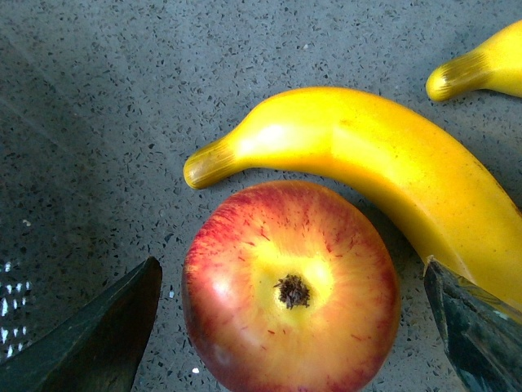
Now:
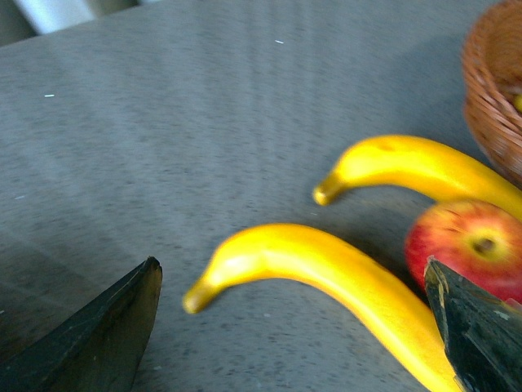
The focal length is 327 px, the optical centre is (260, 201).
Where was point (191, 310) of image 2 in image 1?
[191, 182]
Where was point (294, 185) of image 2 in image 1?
[396, 60]
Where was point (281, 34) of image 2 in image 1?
out of view
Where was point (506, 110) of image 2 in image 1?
out of view
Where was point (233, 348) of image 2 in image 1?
hidden
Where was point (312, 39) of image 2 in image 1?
out of view
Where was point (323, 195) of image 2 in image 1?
[447, 83]
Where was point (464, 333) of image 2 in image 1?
on the gripper
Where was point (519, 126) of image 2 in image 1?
out of view
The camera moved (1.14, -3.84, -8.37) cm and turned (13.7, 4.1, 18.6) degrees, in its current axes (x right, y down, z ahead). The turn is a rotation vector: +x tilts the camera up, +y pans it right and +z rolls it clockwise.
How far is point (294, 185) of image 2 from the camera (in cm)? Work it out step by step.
Match in image 1: (396, 60)
Lens distortion: small
Without the rotation = (396, 60) rotated by (-13.7, -4.1, -18.6) degrees = (325, 118)
Parallax in y = 118 - 185 = -67 px
Pixels from centre = 118 - 201 = -83 px
Depth = (focal length × move down - pixels from centre × move ahead) / parallax = (327 × (-3.84) - (-83) × (-8.37)) / (-67) = (-1255.68 - 694.71) / (-67) = -1950.39 / (-67) = 29.1 cm
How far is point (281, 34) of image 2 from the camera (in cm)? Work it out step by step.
Match in image 1: out of view, so can't triangulate
Depth by eye ≈ 39.7 cm
